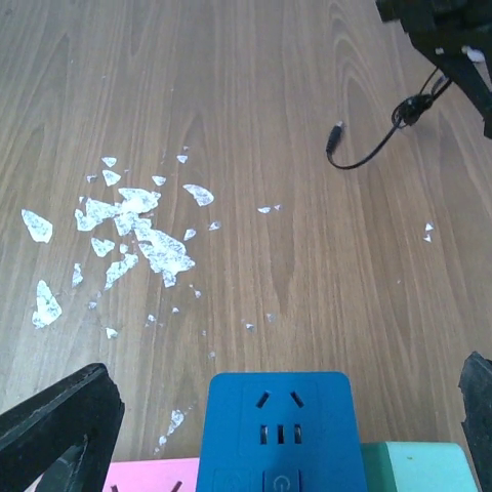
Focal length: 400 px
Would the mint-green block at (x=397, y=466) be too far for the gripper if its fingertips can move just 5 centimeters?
yes

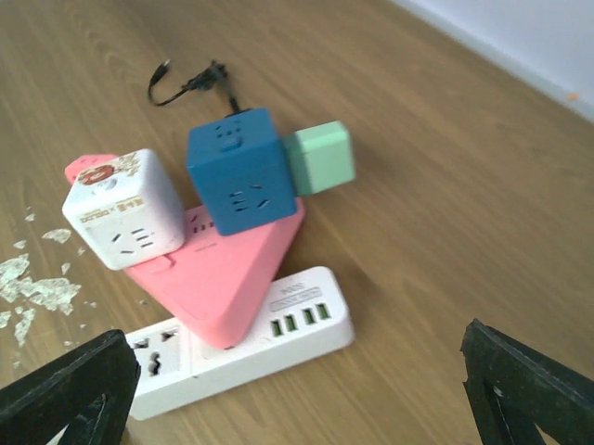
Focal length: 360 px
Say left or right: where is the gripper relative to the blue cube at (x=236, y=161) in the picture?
right

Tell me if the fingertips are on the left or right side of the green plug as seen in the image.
left

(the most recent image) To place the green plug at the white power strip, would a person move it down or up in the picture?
down

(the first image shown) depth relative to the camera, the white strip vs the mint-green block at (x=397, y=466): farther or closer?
farther

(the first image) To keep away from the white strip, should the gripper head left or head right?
right

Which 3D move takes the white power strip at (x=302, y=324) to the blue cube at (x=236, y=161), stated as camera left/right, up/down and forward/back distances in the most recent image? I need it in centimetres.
4 centimeters to the left / 10 centimeters up / 1 centimeter back

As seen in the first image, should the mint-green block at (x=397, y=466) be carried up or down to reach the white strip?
up

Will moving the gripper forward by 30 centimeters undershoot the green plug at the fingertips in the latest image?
no

